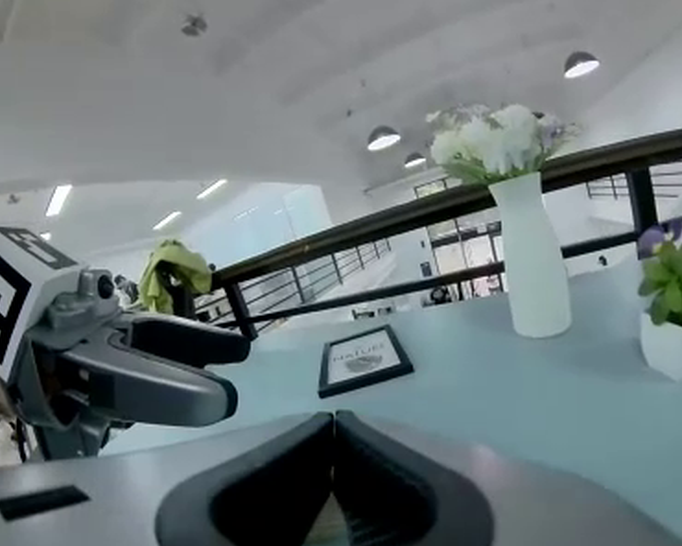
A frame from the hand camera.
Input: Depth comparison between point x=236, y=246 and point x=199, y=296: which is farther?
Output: point x=236, y=246
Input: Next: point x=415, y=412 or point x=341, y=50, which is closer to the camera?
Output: point x=415, y=412
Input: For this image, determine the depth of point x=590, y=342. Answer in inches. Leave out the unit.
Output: 11.9
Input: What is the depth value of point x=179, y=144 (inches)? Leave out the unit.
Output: 107.8
